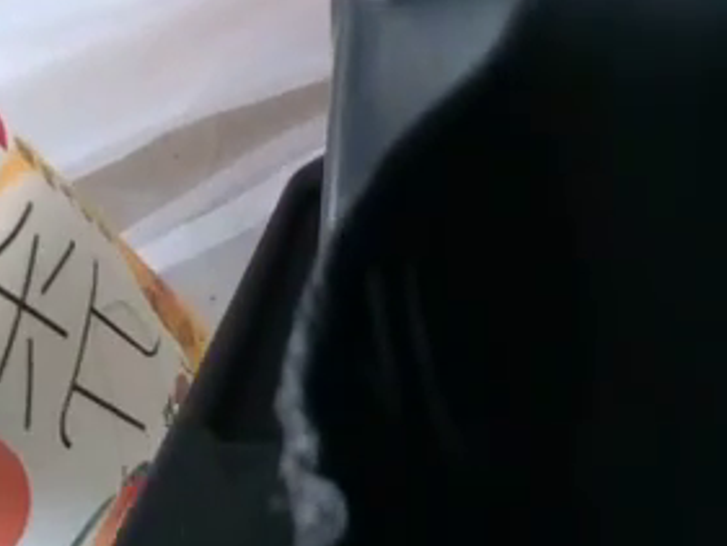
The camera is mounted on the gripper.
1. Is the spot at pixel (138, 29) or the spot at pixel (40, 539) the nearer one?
the spot at pixel (40, 539)
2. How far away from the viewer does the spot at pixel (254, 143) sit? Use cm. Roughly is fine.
24 cm
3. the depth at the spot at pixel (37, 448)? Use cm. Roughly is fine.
11 cm
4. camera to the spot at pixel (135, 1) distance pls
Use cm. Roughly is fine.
22 cm
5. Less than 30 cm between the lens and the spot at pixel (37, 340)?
yep
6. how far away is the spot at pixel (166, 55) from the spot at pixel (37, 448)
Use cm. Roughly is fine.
14 cm
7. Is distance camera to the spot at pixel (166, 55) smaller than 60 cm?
yep
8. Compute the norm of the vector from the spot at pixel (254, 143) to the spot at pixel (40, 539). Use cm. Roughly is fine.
14 cm
